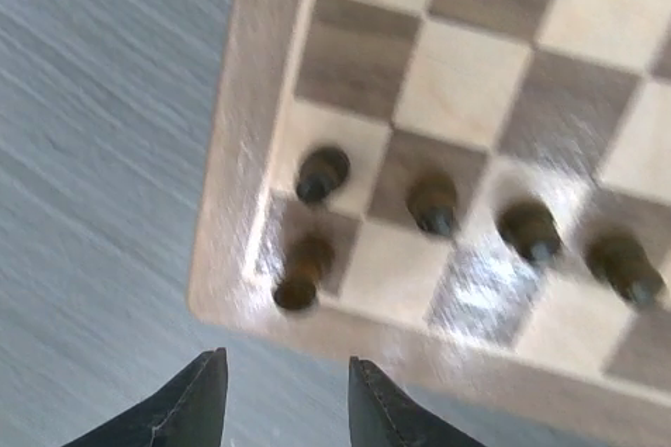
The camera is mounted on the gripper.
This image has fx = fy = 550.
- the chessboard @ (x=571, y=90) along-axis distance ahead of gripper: 59 mm.
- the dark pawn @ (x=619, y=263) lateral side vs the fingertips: Right.
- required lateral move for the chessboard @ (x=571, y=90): Right.
